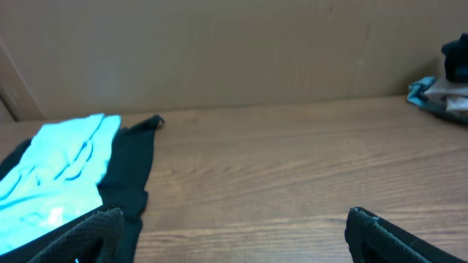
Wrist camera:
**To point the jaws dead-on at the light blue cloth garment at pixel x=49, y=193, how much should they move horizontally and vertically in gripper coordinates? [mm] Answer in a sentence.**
It's 248 mm to the left and 141 mm down in the gripper's frame.

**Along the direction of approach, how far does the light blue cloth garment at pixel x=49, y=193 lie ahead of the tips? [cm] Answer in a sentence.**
Along the gripper's pointing direction, the light blue cloth garment at pixel x=49, y=193 lies ahead of the fingertips by 17.4 cm.

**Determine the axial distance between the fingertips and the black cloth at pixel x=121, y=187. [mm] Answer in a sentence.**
Counting only the direction the gripper points, the black cloth at pixel x=121, y=187 is ahead of the jaw tips by 210 mm.

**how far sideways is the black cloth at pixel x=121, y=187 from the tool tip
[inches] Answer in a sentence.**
Lining my fingers up with the black cloth at pixel x=121, y=187 takes a sideways move of 6.7 in to the left.

